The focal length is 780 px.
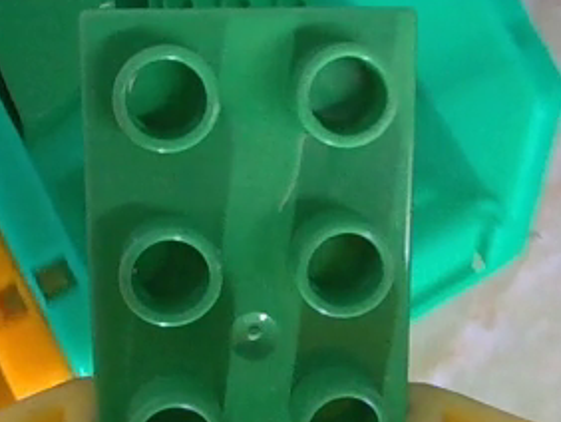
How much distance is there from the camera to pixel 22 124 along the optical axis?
7.31 inches

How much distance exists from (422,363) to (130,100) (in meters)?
0.19

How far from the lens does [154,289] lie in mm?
77

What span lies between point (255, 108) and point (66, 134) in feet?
0.45

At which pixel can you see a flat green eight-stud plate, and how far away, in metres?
(247, 255), 0.076 metres

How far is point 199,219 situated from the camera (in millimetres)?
75

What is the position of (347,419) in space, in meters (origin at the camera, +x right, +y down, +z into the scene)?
(0.007, 0.021, 0.081)

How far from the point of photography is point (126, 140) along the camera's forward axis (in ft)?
0.24

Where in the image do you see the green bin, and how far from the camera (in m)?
[492,74], 0.180 m

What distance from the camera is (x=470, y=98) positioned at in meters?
0.19

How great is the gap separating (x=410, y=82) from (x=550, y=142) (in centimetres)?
12.1

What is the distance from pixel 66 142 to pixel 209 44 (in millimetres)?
136

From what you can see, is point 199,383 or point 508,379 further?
point 508,379

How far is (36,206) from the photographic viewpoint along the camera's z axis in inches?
5.50

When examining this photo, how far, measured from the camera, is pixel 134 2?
0.21m

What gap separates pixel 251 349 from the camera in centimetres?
7.7

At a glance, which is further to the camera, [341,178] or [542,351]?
[542,351]

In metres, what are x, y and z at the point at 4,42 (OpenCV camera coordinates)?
(-0.067, -0.041, 0.184)

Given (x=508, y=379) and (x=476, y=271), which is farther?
(x=508, y=379)
